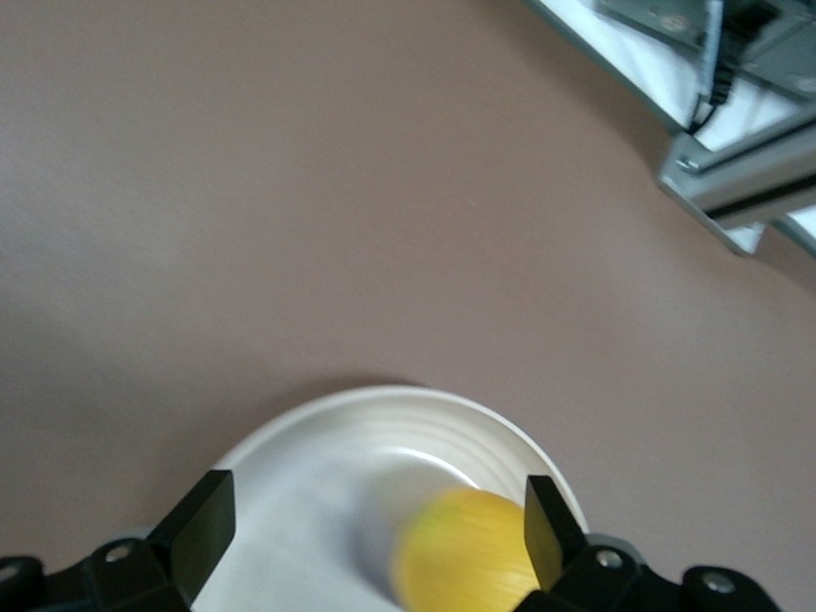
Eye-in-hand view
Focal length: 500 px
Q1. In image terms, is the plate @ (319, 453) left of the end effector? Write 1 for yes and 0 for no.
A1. 1

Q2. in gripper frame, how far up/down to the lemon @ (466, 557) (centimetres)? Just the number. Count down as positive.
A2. +2.8

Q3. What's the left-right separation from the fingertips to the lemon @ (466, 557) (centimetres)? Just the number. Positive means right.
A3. +3.0

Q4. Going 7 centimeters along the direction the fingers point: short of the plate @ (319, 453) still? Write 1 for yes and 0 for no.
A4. 0

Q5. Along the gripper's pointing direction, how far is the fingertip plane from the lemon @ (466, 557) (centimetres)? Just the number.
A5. 1.1

